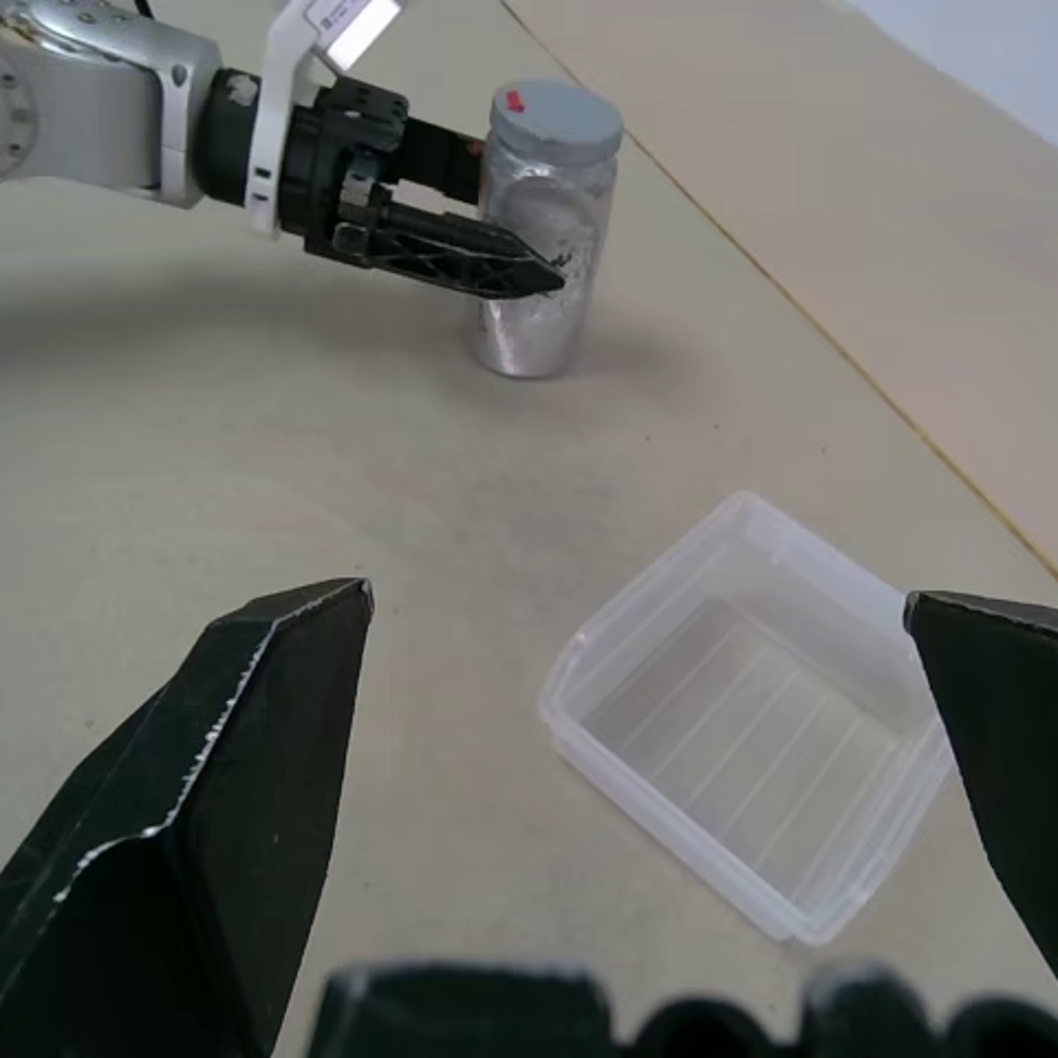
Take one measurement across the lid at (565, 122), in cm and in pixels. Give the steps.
Real size ≈ 5.0 cm
Edges: (492, 122), (622, 122)
Apparent size = 622 − 492 = 130 px
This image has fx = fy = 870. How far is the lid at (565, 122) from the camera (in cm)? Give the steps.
Distance = focal length × real size / apparent size = 870 × 5.0 / 130 = 33.5 cm
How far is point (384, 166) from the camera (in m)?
0.33
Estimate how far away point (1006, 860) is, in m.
0.08
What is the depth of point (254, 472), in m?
0.34
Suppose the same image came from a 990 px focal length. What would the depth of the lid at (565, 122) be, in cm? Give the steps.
Distance = focal length × real size / apparent size = 990 × 5.0 / 130 = 38.1 cm
